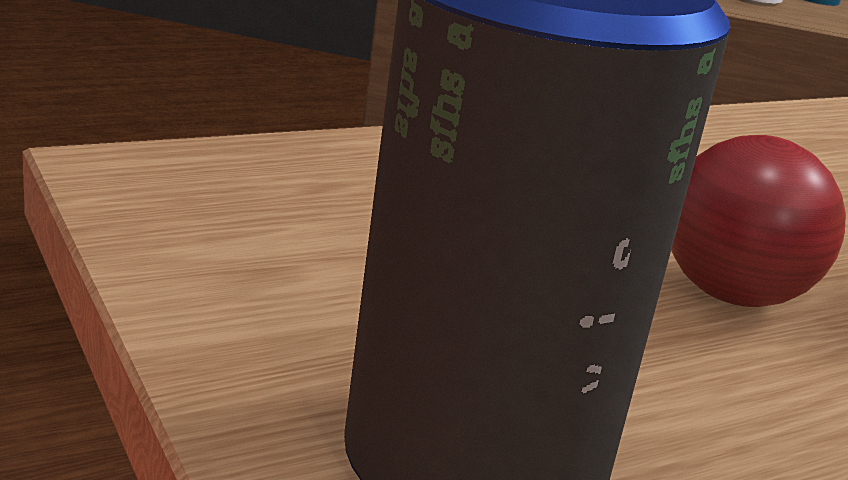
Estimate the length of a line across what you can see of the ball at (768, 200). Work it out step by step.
Real size: about 5.5 cm
Opposite edges: (741, 305), (785, 139)
Size in the image = sqrt((785 - 741)^2 + (305 - 139)^2) = 172 px
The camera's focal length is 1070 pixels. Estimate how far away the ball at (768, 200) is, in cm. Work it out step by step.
Depth = focal length * real size / size in the image = 1070 * 5.5 / 172 = 34.2 cm
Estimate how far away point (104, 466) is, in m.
1.534
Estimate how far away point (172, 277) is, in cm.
32.8
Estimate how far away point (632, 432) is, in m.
0.288
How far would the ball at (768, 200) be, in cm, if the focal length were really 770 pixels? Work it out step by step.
Depth = focal length * real size / size in the image = 770 * 5.5 / 172 = 24.6 cm
